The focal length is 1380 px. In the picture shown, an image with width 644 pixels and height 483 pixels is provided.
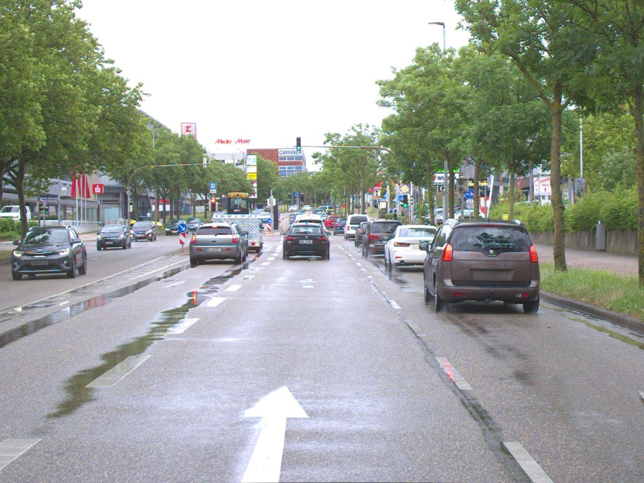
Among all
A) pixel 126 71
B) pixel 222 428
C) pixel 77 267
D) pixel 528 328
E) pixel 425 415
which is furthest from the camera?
pixel 126 71

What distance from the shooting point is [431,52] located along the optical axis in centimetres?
4897

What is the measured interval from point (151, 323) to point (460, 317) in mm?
5048

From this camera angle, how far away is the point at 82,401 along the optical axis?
11.8 meters

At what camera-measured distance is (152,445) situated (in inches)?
376

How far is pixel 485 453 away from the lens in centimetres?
940

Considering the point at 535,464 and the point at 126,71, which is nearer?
the point at 535,464

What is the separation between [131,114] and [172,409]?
179 ft

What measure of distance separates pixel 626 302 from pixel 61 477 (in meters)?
16.4

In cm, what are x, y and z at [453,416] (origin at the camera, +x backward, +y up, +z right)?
(-1099, -139, 105)

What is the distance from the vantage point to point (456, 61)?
5589 centimetres

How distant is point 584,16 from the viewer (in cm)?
2895

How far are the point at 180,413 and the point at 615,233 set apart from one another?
4488cm

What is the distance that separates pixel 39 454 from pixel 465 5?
897 inches

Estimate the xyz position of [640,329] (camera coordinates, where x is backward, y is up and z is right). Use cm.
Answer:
(-2040, -130, 472)

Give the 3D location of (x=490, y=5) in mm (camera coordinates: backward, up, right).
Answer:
(-30501, 5198, 3746)

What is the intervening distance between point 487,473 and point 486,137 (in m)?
32.0

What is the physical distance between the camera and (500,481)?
326 inches

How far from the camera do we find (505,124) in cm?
3975

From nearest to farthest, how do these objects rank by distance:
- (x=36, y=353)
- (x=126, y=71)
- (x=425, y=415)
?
(x=425, y=415), (x=36, y=353), (x=126, y=71)

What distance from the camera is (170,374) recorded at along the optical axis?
45.4ft

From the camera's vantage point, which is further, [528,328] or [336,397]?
[528,328]

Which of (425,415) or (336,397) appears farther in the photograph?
(336,397)
